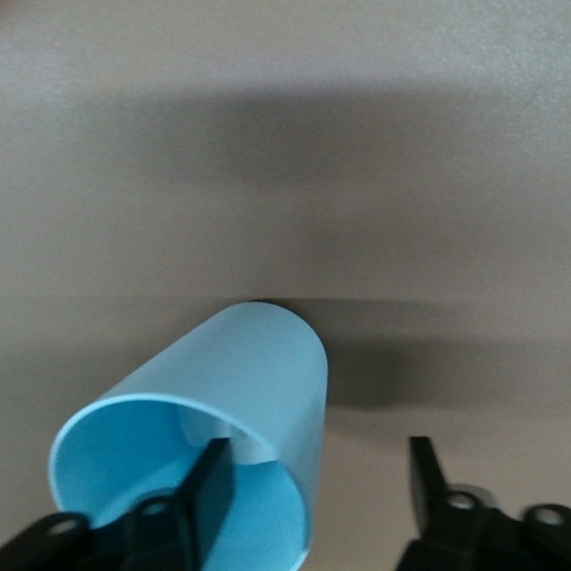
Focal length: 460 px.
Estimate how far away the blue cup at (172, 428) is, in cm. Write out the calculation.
Physical size ≈ 7.4 cm
Endpoints: (70, 418), (320, 444)
Size in the image = sqrt((320 - 70)^2 + (444 - 418)^2) = 251 px
Distance from the camera = focal length * physical size / size in the image = 460 * 7.4 / 251 = 13.6 cm
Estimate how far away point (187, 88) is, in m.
0.16
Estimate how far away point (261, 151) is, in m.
0.17
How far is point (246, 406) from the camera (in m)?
0.12
